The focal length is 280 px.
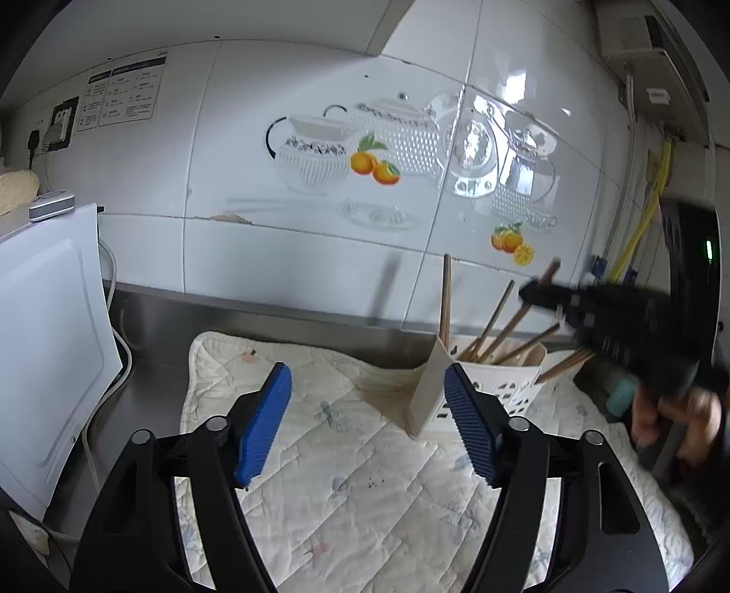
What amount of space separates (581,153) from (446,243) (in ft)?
1.07

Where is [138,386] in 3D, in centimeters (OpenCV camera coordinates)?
(-34.2, 13.6, 29.7)

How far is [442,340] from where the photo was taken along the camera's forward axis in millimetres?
332

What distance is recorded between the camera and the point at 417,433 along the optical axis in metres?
0.34

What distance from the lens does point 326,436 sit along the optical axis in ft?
1.05

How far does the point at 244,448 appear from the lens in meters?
0.07

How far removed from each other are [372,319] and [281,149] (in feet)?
0.86

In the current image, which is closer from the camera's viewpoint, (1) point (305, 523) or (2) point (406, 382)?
(1) point (305, 523)

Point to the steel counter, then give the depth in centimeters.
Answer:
(151, 315), 33.2 centimeters

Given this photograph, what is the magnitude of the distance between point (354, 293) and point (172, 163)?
31.0 cm

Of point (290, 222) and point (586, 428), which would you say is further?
point (586, 428)

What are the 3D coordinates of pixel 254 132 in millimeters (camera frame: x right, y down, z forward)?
(-135, -194, 275)

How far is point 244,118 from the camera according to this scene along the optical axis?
0.27 m

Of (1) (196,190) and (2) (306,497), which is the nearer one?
(2) (306,497)

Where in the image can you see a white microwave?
(46, 329)

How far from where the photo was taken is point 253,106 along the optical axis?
0.853 ft

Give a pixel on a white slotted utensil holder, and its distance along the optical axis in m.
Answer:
(502, 388), 0.317 m

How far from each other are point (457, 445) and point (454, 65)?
1.726ft

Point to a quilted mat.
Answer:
[347, 475]

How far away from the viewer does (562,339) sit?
1.651ft

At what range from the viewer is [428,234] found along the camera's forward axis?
369 mm
